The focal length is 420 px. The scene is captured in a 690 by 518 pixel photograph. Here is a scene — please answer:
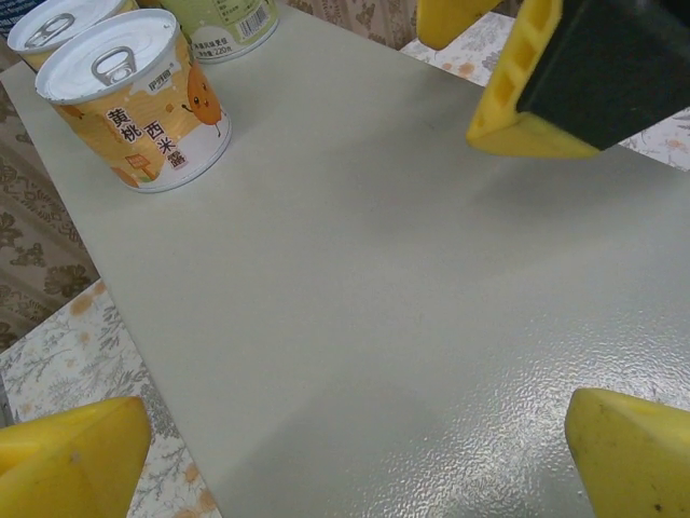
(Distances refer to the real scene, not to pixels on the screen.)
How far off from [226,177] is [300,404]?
0.132 metres

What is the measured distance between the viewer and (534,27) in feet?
0.367

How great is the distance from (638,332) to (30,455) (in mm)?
160

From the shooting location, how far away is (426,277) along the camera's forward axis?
0.164 m

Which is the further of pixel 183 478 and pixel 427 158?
pixel 183 478

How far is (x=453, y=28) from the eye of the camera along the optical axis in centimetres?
20.1

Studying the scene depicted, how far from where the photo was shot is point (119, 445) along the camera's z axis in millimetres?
85

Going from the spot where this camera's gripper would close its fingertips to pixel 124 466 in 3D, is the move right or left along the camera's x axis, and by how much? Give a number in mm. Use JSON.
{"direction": "left", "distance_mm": 48}

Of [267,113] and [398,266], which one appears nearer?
[398,266]

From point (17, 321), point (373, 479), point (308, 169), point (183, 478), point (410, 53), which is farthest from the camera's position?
point (410, 53)

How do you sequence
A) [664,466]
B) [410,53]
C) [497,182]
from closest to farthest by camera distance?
[664,466] < [497,182] < [410,53]

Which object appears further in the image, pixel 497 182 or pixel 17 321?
pixel 17 321

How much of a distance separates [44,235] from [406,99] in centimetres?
64.2

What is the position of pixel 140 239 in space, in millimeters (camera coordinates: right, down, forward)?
(-107, -11, 216)

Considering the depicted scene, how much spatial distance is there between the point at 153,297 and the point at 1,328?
675 millimetres

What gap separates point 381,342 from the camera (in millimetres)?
154

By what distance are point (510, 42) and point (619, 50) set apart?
0.030m

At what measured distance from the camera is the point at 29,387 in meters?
0.618

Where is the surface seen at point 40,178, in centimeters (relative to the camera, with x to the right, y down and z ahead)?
(-43.6, -11.5, 58.8)

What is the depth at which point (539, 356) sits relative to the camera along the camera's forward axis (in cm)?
13.8

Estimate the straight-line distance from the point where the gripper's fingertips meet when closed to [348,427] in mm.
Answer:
51

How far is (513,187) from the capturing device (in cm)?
17.8

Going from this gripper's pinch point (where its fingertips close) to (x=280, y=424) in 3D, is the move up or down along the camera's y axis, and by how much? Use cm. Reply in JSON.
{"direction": "down", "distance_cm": 2.3}

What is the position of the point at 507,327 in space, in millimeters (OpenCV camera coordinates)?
(55, 24, 146)

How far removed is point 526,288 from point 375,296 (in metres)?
0.056

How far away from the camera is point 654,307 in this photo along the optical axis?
13.7 centimetres

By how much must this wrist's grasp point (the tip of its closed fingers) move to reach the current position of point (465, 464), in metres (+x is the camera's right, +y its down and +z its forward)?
(0.033, 0.027, 0.032)
